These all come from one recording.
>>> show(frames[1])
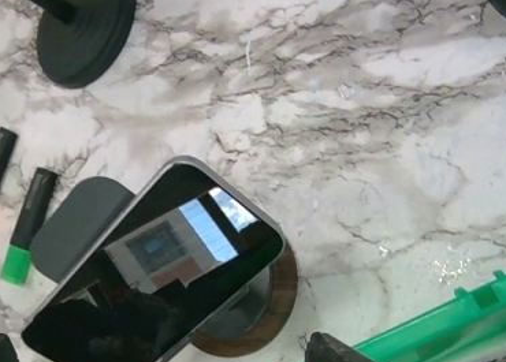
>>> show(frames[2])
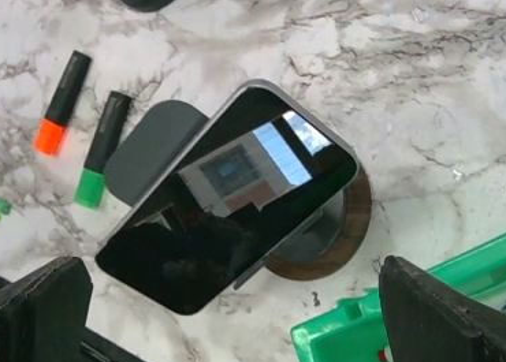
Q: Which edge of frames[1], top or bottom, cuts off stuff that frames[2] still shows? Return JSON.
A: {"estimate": "bottom"}
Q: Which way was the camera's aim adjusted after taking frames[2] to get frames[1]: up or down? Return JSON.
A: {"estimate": "up"}
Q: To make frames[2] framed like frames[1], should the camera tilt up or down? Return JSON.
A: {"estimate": "up"}
